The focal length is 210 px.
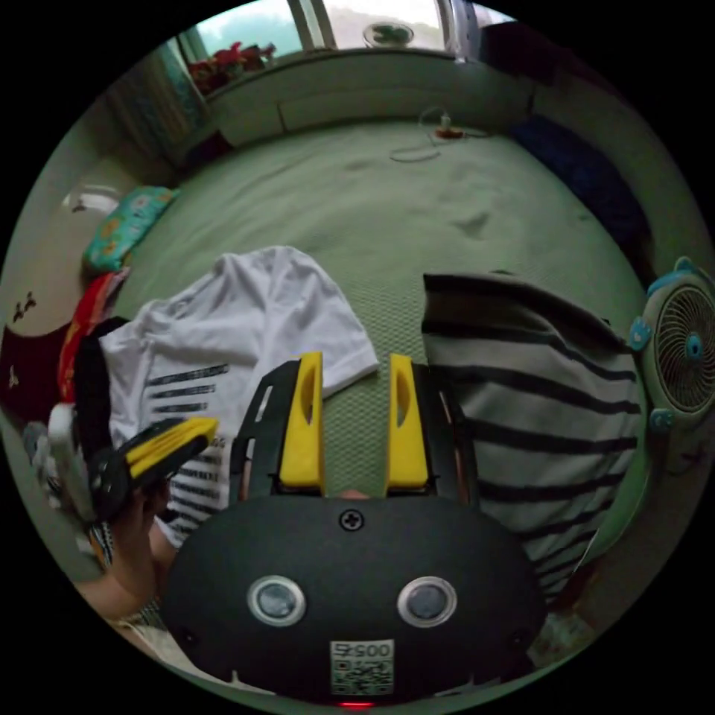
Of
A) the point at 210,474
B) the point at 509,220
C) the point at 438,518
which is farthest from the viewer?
the point at 509,220

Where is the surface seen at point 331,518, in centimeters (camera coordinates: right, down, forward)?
(-0.6, 4.0, 4.5)

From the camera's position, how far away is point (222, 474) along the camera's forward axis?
0.835 feet

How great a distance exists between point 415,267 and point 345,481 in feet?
1.025

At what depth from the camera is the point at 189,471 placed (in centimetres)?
26.4

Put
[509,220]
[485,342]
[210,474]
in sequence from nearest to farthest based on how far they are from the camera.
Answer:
[485,342] < [210,474] < [509,220]

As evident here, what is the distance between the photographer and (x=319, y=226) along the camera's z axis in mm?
359

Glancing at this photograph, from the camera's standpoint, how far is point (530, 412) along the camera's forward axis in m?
0.113

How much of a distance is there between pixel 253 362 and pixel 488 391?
286 mm

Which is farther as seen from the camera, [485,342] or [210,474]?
[210,474]

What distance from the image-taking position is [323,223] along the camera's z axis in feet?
1.188

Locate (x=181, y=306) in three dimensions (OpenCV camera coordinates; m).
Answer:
(-0.371, -0.119, 0.343)

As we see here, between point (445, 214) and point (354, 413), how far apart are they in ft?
1.343

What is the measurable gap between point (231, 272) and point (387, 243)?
292 mm

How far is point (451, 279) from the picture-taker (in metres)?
0.143

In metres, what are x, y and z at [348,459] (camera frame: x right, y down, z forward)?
(-0.008, 0.114, 0.229)

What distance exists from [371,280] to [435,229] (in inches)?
6.72

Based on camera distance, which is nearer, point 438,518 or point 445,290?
point 438,518

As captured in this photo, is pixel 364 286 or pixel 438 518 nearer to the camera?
pixel 438 518

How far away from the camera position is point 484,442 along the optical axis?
0.397ft

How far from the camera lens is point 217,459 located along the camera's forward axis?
0.262 metres

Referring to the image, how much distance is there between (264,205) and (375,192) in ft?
0.958

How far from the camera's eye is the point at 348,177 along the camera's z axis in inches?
16.85
